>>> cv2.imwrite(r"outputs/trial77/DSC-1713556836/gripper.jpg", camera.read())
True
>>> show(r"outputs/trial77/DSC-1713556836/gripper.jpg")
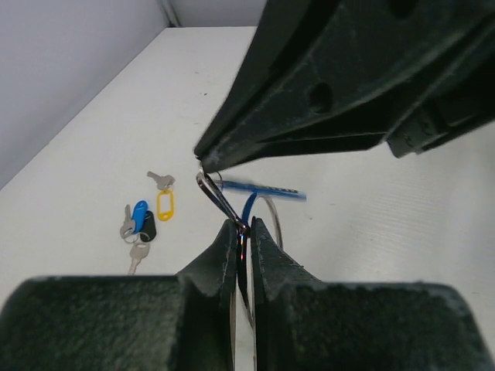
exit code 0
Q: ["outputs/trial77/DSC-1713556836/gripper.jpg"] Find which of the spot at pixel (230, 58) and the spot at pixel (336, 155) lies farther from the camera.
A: spot at pixel (230, 58)
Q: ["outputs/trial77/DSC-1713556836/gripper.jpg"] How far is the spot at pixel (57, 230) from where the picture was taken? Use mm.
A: 425
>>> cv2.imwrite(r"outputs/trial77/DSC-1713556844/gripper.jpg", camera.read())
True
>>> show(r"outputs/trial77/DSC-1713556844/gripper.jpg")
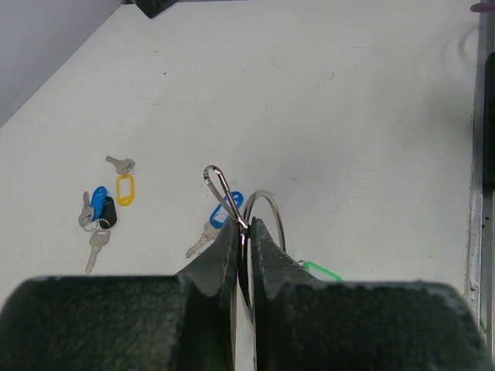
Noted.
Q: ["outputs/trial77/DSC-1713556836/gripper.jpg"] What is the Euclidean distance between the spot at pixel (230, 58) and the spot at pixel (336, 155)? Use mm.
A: 320
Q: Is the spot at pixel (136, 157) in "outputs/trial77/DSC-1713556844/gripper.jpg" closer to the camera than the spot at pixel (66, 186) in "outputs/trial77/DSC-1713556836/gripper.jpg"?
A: Yes.
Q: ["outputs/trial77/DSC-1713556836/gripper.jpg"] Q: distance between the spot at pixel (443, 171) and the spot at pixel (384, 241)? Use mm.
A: 109
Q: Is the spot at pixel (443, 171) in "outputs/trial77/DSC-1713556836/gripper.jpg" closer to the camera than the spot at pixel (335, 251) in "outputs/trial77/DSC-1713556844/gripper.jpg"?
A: No.
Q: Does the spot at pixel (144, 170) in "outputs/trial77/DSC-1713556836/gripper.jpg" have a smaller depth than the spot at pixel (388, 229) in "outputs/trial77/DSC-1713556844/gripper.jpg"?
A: No.
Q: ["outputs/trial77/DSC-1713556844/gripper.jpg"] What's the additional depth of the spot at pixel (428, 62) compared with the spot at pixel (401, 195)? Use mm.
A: 88
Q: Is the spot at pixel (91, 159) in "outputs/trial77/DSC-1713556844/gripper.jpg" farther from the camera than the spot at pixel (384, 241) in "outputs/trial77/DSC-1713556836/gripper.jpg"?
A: Yes.
